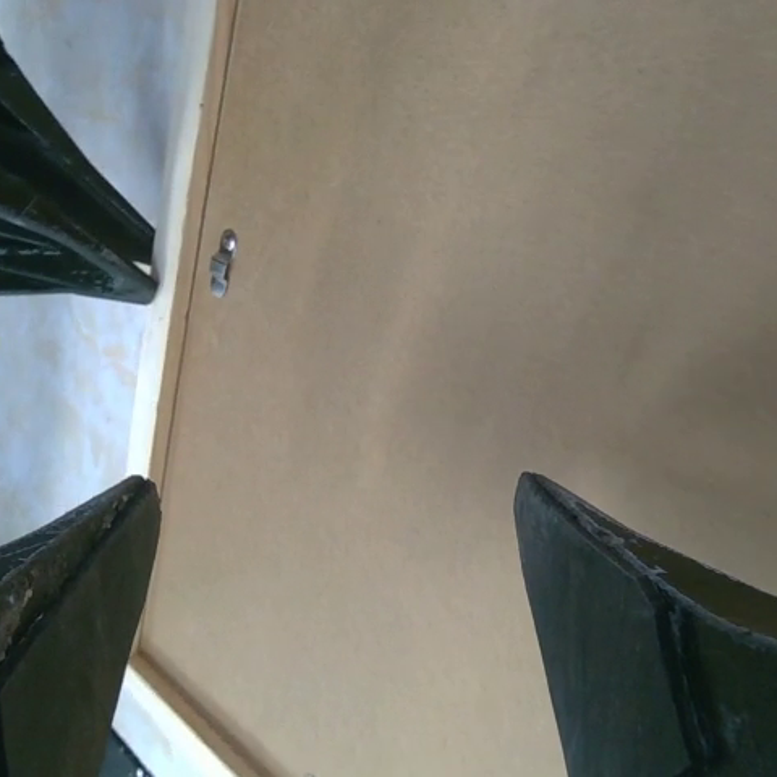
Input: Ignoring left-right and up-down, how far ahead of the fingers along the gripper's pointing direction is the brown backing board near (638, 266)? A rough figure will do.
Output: 5 centimeters
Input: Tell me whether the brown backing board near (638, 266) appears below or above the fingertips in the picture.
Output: Above
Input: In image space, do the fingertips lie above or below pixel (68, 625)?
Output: Above
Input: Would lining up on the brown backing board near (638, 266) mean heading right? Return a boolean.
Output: True
